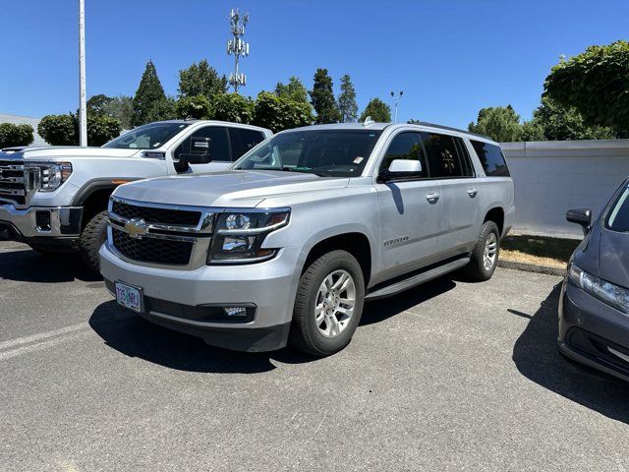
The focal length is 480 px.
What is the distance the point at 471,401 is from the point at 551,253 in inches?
228

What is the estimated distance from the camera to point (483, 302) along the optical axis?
5.55 m

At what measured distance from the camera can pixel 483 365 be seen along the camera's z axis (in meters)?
3.79

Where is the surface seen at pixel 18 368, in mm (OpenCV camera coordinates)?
(-2159, 963, 3480)

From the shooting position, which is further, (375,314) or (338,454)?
(375,314)

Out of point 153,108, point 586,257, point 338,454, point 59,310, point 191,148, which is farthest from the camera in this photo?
point 153,108

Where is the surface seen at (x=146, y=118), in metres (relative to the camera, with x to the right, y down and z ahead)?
(-26.50, -18.58, 75.56)

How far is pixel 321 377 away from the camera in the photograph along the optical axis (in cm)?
349

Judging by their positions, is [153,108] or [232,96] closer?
[232,96]

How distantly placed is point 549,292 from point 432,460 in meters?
4.30

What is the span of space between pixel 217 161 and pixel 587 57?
622 cm

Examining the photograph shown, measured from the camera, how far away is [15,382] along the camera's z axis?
327cm

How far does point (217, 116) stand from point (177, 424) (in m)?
18.6

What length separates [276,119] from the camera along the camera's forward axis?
1986 cm

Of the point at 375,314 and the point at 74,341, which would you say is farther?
the point at 375,314

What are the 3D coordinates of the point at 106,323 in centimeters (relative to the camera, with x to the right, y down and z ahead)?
(-193, 81, 445)

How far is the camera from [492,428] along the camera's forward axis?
2895mm

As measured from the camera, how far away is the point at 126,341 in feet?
13.2

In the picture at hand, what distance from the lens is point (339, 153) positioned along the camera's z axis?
4.49m

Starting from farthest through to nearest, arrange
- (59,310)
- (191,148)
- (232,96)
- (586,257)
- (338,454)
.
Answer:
(232,96) → (191,148) → (59,310) → (586,257) → (338,454)

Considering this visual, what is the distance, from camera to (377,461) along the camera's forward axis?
2.54 meters

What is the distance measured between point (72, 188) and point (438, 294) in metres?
4.39

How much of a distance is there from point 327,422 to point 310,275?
1017 mm
